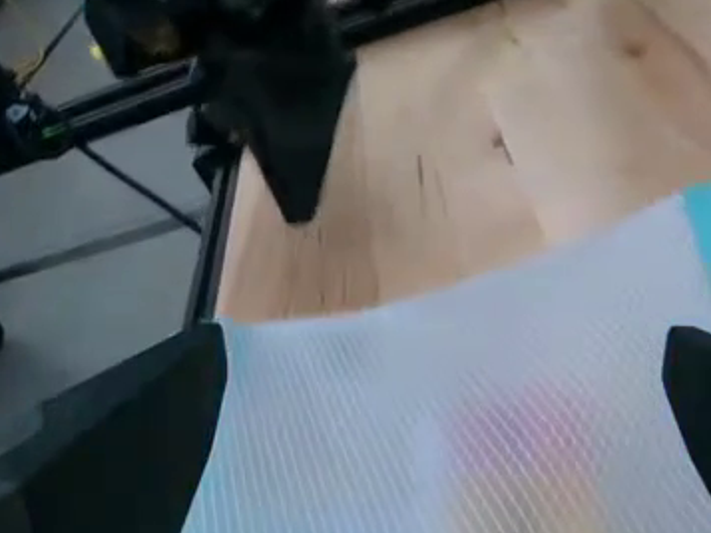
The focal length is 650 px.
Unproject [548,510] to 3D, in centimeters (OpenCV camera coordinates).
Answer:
(6.8, 8.5, 22.4)

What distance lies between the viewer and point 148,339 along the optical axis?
5.071 ft

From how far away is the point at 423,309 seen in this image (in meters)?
0.31

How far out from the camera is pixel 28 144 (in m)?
0.62

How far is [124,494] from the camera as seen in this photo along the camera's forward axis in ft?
0.25

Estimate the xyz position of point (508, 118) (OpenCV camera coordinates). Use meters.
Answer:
(0.097, -0.094, 0.401)

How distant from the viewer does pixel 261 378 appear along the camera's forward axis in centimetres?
31.9

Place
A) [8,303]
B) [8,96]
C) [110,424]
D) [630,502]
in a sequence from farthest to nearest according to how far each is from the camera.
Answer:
[8,303], [8,96], [630,502], [110,424]

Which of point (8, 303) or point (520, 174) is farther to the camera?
point (8, 303)

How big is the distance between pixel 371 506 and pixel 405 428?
0.112ft

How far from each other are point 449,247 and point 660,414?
0.14 metres

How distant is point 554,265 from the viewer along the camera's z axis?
302 mm

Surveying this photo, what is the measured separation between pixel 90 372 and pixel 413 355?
1.41 metres

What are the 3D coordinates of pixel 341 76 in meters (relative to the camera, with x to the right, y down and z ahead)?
(-0.006, -0.088, 0.298)

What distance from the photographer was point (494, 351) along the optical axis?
28.1 cm

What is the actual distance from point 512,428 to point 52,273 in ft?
6.26

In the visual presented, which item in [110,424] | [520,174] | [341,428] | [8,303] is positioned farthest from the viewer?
[8,303]

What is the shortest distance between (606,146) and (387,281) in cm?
14.4

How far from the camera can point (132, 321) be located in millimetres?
1618

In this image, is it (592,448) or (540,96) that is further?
(540,96)

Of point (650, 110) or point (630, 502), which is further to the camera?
point (650, 110)

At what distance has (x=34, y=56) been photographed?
3.34 m

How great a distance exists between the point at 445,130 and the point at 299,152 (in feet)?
0.49
